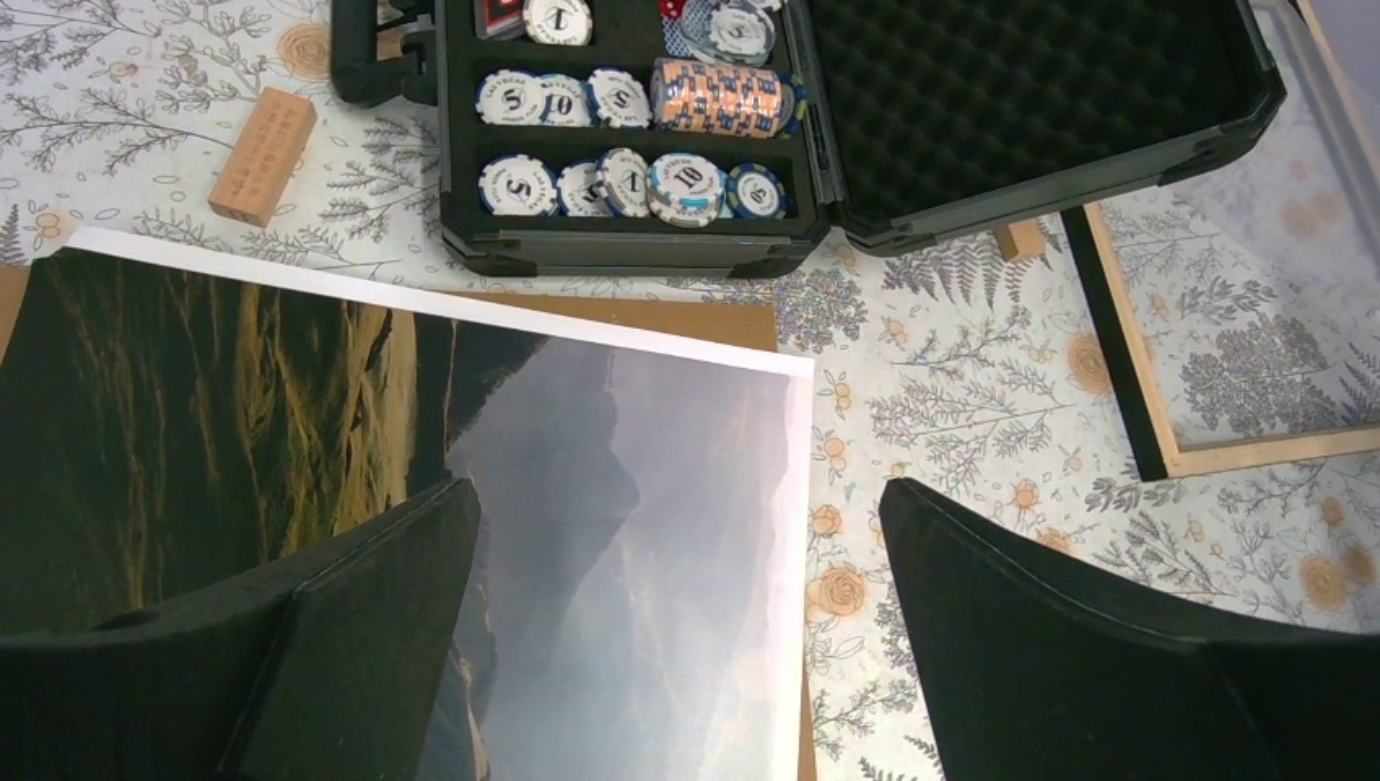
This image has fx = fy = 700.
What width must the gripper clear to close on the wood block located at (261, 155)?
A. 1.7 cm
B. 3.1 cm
B.
